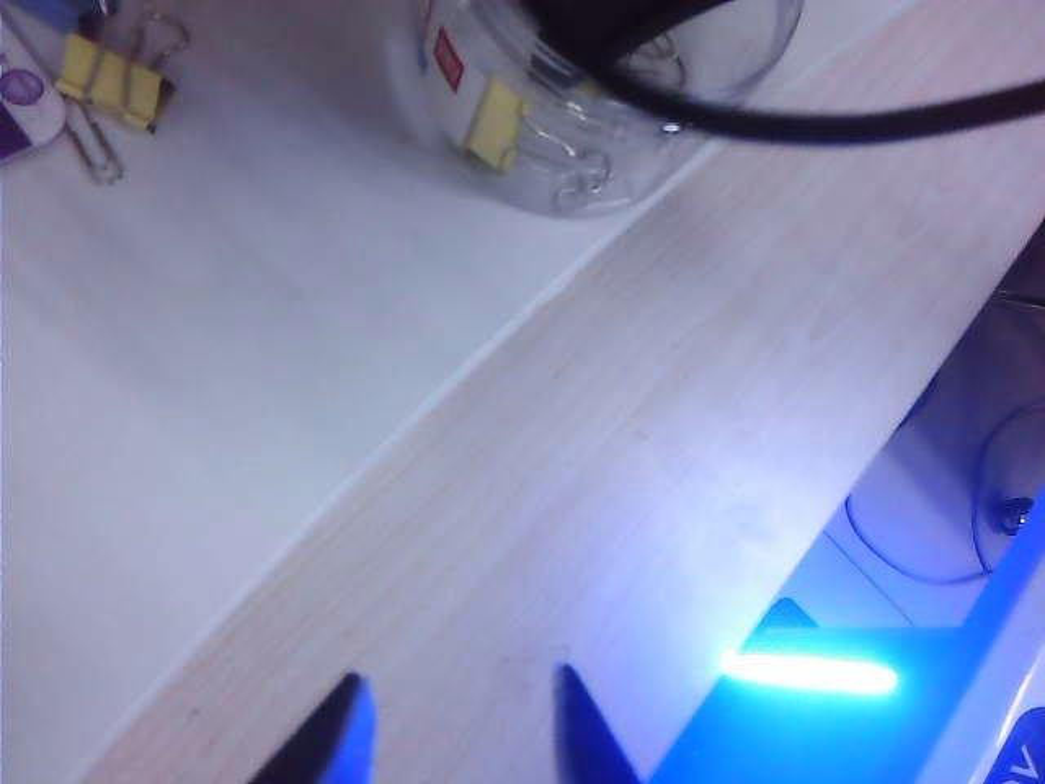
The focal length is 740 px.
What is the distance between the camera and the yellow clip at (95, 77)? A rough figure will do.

0.20 m

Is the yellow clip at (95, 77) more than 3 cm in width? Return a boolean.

false

